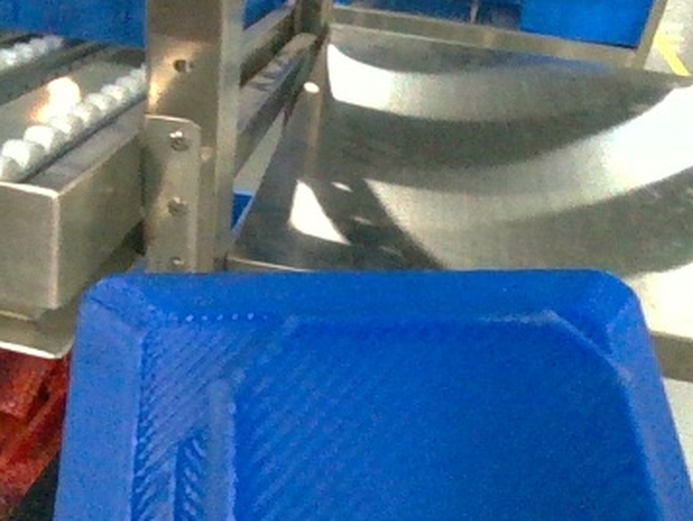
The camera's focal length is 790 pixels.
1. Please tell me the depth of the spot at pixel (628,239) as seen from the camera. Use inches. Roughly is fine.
I'd say 27 in.
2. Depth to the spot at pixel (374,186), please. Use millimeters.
Depth: 717 mm.
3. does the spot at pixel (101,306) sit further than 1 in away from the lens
yes
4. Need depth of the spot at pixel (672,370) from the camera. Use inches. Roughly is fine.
It's 23 in away.
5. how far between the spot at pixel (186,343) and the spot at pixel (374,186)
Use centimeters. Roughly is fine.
My estimate is 64 cm.
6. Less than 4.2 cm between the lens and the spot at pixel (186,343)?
no
